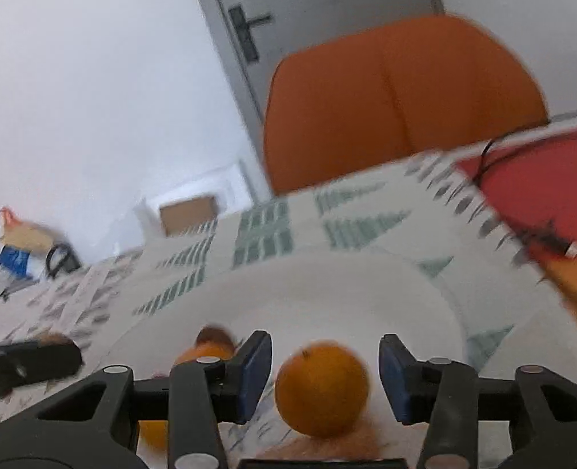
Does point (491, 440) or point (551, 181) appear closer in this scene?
point (491, 440)

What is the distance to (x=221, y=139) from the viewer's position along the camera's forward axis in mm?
1694

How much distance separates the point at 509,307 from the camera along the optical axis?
199 mm

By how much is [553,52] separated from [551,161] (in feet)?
2.464

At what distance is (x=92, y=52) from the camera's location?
5.047 ft

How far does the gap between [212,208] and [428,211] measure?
1.485 m

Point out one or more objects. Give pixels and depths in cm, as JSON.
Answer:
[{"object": "bright orange", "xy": [323, 388], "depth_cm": 13.5}]

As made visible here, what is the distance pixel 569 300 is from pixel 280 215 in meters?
0.308

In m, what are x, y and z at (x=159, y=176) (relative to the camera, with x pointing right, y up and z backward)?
(-0.555, 0.248, -1.760)

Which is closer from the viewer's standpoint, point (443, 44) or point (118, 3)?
point (443, 44)

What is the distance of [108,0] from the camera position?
1.450 m

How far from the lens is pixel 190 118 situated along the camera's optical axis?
1660 mm

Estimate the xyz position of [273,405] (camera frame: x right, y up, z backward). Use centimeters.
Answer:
(-0.9, -8.9, -21.0)

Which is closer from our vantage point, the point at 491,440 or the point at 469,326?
the point at 491,440

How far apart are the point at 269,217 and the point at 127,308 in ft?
0.577

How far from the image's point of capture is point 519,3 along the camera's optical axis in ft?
2.995

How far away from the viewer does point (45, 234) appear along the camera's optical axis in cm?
177.3

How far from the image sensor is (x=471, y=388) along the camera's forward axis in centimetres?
8.0
